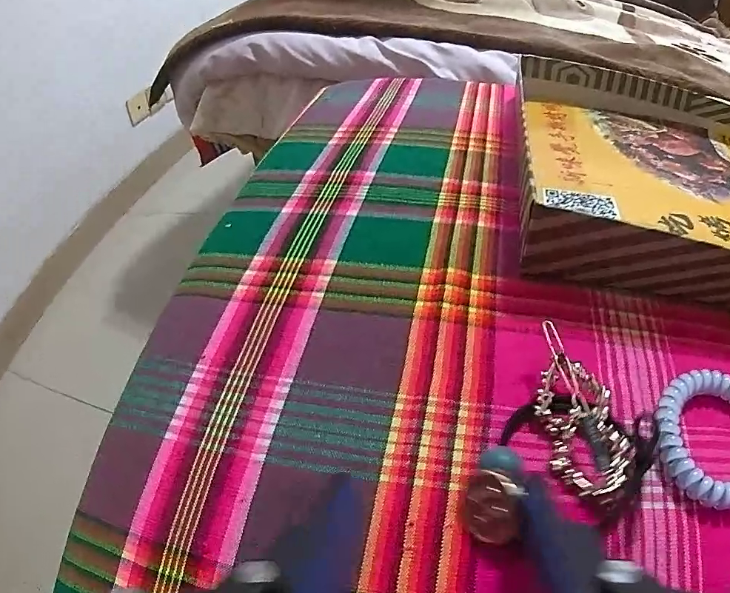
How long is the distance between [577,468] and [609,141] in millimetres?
235

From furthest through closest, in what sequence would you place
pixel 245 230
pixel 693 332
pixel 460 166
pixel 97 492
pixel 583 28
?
1. pixel 583 28
2. pixel 460 166
3. pixel 245 230
4. pixel 693 332
5. pixel 97 492

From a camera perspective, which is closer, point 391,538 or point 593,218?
point 391,538

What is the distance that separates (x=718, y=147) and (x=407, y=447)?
34.2cm

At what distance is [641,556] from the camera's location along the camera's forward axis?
0.315ft

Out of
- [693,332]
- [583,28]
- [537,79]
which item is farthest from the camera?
[583,28]

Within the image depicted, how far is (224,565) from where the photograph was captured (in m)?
0.11

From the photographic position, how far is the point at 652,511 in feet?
0.34

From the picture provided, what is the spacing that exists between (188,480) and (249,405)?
33mm

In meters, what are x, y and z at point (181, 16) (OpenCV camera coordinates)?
(-0.673, -0.987, 1.278)

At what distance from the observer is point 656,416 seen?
0.402ft

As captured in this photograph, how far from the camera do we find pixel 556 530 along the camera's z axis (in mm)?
78

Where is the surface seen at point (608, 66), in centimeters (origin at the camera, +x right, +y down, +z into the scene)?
(34.4, -36.6, 55.4)

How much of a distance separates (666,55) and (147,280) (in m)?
1.23

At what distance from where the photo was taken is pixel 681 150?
10.11 inches

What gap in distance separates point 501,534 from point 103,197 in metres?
1.41

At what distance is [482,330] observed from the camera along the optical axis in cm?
16.1

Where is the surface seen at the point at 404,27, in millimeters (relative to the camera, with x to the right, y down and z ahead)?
(42, -414, 609)

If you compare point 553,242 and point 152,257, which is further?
point 152,257

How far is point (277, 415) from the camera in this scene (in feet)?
0.48

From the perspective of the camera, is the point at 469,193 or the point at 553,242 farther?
the point at 469,193

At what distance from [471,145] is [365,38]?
0.44m

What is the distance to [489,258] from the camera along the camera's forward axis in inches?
7.46
